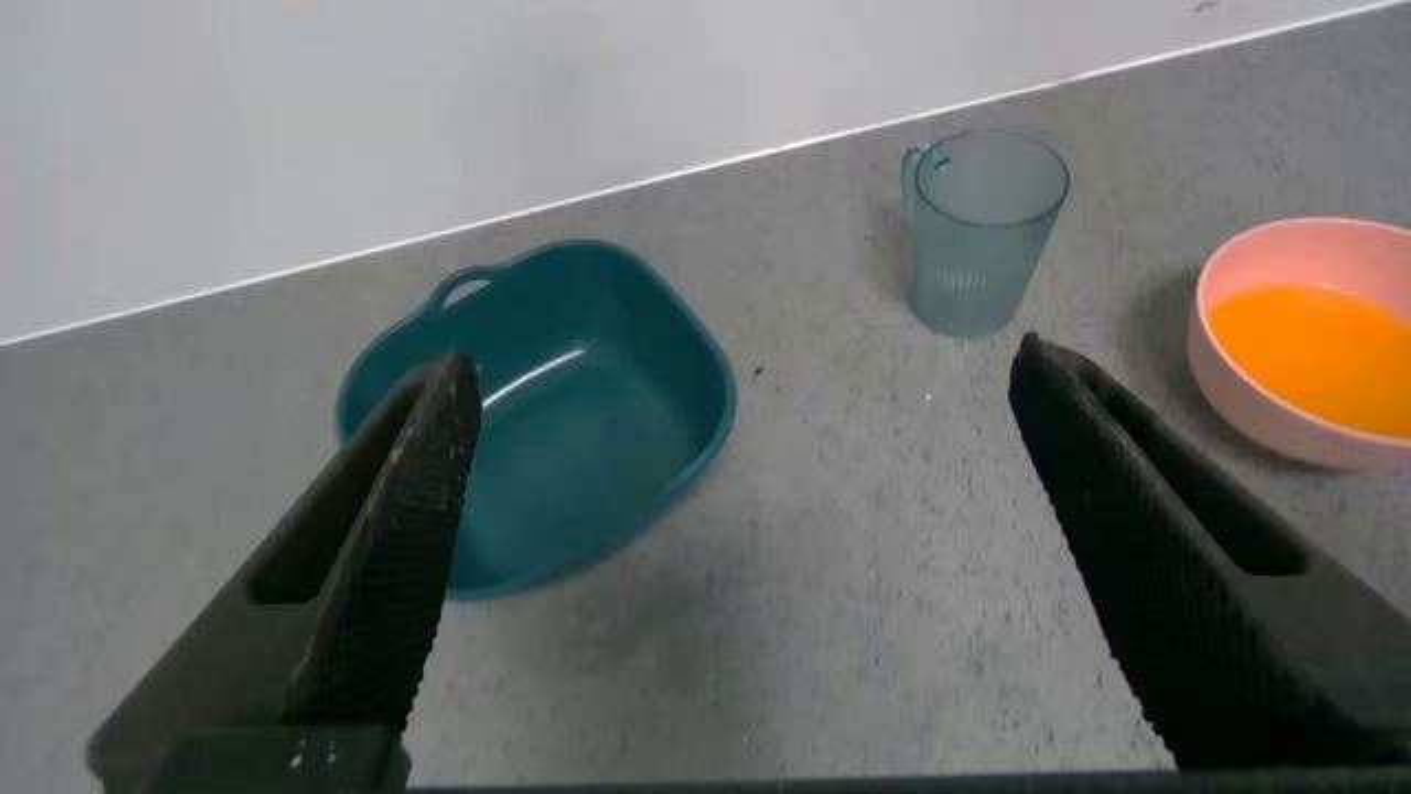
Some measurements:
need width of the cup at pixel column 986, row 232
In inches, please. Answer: 3.0 inches
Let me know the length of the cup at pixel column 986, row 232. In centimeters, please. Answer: 12.6 centimeters
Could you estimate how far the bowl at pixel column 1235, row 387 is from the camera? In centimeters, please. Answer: 35.7 centimeters
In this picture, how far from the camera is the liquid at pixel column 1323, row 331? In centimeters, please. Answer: 40.0 centimeters
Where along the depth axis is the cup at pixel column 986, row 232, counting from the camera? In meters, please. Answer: 0.387 meters
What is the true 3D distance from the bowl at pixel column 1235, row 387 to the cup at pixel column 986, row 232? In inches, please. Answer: 5.7 inches
